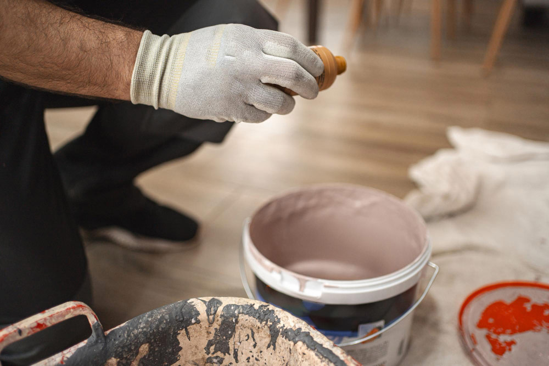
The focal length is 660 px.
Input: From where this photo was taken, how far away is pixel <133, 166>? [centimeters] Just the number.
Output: 94.1
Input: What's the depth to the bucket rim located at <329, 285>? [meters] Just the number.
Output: 0.700
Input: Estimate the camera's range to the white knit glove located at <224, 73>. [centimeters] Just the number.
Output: 67.4
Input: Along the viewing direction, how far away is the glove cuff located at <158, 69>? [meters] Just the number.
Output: 0.687
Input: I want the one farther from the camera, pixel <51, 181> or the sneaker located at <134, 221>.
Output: sneaker located at <134, 221>
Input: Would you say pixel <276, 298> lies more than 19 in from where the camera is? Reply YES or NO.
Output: YES
